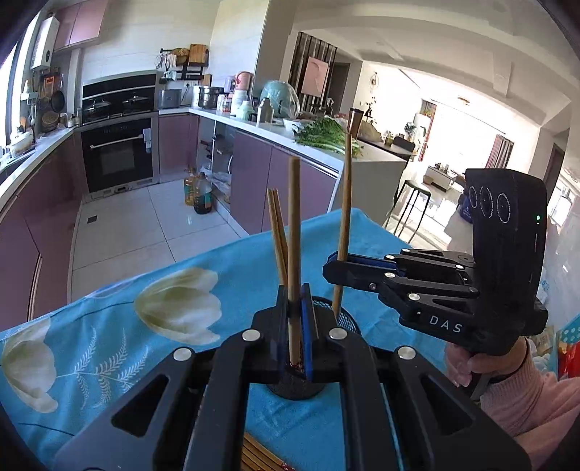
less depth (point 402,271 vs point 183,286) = point 402,271
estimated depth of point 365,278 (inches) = 5.5
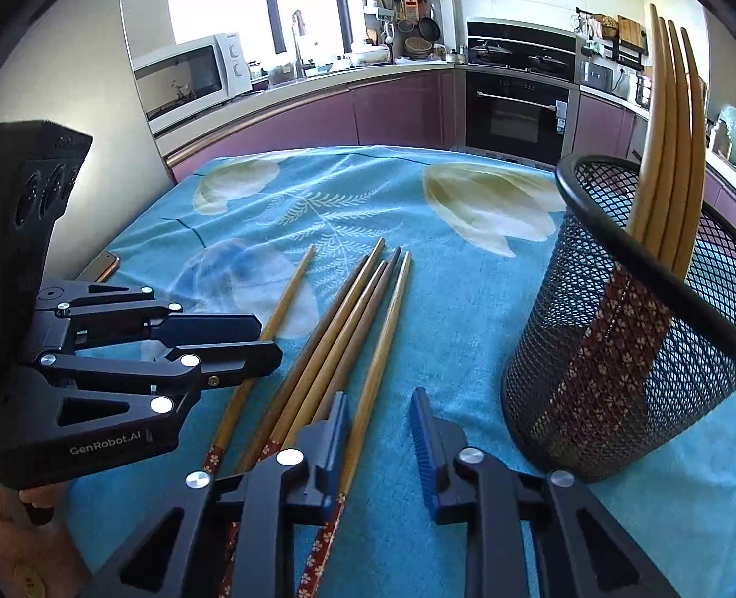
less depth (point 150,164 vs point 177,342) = point 177,342
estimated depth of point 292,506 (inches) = 2.3
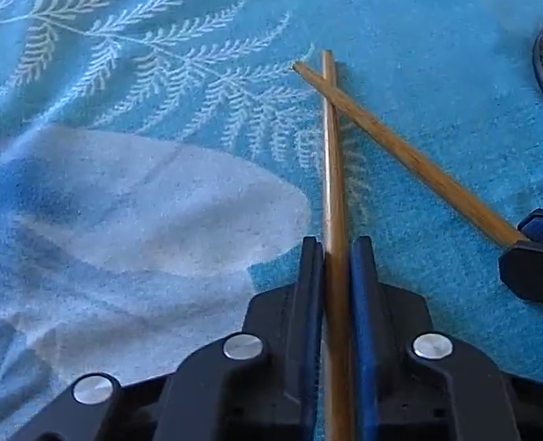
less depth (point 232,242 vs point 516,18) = point 232,242
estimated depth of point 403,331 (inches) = 3.6
